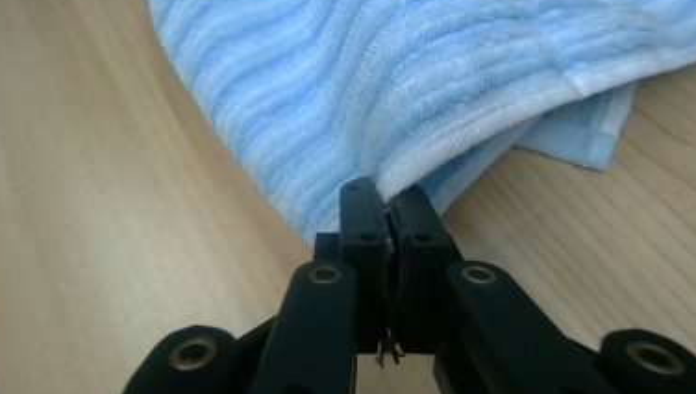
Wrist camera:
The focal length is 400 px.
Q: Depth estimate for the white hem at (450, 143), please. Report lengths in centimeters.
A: 10.8 cm
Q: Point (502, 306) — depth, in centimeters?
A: 6.4 cm
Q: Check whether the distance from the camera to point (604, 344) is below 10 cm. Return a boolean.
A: True
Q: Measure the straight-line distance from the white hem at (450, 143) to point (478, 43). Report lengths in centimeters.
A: 3.8 cm
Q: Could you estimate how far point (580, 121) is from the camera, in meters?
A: 0.158 m
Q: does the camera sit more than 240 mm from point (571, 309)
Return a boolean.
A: False
